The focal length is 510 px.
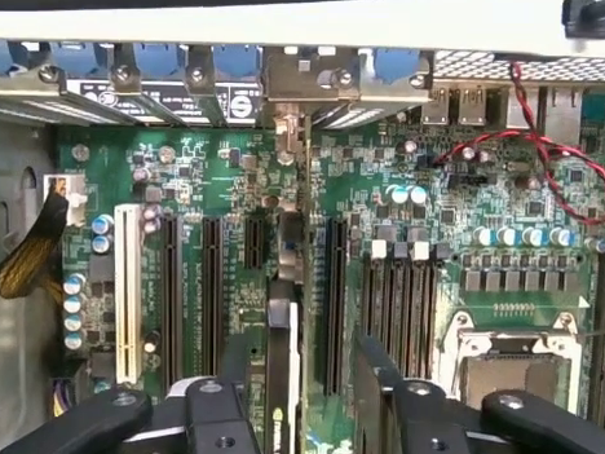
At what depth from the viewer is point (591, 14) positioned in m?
0.105

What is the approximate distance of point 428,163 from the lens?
0.818 feet

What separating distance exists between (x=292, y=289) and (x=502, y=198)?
0.428ft

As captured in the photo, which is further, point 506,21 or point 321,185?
point 321,185

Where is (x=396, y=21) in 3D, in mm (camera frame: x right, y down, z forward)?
(18, -40, 99)

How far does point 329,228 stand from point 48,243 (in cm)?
12.9

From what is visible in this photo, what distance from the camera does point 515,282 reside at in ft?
0.868

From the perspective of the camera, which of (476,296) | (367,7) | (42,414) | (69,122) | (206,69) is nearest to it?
(367,7)

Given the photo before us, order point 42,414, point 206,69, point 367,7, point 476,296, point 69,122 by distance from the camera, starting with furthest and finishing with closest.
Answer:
point 476,296
point 42,414
point 69,122
point 206,69
point 367,7

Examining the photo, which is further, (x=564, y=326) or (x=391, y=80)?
(x=564, y=326)

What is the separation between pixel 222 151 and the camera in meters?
0.248

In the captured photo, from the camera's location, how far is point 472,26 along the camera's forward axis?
0.101 m

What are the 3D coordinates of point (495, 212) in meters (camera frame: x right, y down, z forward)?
(0.098, -0.007, 0.266)

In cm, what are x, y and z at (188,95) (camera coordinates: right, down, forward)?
(-3.5, -4.0, 15.2)

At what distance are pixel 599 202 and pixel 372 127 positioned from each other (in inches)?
4.92

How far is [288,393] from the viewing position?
189 mm

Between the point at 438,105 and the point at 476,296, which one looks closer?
the point at 438,105

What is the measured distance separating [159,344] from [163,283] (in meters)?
0.032

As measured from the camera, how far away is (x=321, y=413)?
0.268 meters

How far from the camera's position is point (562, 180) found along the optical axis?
269mm

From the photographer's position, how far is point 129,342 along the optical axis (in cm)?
24.0

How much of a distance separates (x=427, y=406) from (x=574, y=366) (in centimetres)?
21.4
